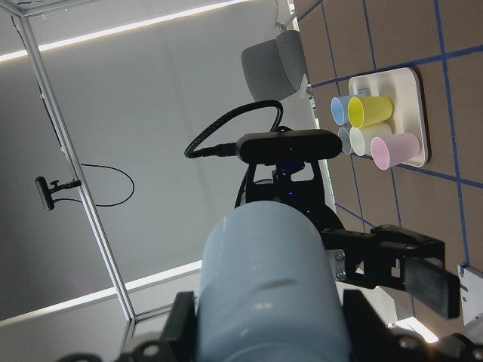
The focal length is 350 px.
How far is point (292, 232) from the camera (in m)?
0.15
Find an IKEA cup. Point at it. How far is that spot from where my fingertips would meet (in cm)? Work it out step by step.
Where the fingertips would meet: pixel (268, 307), depth ≈ 16.0 cm
IKEA cup: pixel (366, 111), depth ≈ 82.6 cm
Forward = object depth - fingertip depth = 82.6 - 16.0 = 66.6 cm
Right of the fingertips ≈ 27.8 cm
Down from the fingertips ≈ -22.2 cm
Total distance = √(forward² + right² + down²) = √(66.6² + 27.8² + (-22.2)²) = 75.5 cm
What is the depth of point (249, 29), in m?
2.27
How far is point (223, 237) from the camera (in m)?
0.16
